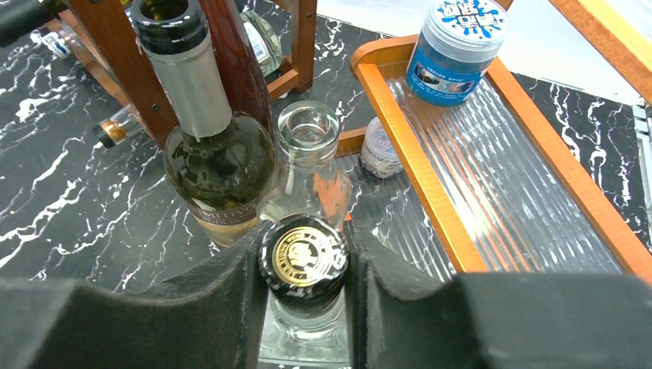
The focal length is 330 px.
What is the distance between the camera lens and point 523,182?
0.903 feet

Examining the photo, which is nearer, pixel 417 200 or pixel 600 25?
pixel 600 25

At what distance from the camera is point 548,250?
25.0cm

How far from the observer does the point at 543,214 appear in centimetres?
26.3

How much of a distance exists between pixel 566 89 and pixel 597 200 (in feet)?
1.240

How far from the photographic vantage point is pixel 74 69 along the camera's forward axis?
19.11 inches

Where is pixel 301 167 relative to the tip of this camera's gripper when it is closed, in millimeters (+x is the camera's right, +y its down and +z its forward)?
(-5, -28, 19)

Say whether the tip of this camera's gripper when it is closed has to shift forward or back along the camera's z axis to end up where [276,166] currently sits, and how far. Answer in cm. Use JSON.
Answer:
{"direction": "forward", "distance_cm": 8.7}

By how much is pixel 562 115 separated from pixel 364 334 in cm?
58.4

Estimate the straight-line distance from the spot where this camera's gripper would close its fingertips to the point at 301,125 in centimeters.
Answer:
4.8

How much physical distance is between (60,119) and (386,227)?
0.456 m

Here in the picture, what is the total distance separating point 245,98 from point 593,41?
22.5cm

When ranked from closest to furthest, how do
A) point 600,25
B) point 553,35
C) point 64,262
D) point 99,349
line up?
1. point 99,349
2. point 600,25
3. point 64,262
4. point 553,35

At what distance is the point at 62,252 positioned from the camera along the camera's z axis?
367 mm

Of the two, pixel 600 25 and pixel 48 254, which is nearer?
pixel 600 25

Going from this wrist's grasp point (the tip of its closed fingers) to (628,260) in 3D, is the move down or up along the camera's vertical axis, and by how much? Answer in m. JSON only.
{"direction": "down", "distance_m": 0.035}

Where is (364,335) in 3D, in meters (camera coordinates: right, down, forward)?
(0.010, 0.038, 0.085)

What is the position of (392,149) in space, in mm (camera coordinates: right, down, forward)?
(74, -43, 373)

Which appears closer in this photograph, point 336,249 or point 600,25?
point 336,249

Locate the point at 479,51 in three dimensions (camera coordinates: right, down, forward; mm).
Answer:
(115, -103, 249)

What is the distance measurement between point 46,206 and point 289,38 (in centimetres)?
41.4

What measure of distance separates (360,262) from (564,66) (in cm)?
65.5

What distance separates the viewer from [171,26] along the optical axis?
12.8 centimetres

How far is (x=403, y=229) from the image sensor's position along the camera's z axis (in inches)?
16.13

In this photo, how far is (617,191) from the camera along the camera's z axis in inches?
18.10

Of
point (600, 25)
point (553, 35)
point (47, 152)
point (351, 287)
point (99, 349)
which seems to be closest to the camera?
point (99, 349)

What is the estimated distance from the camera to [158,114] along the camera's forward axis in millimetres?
322
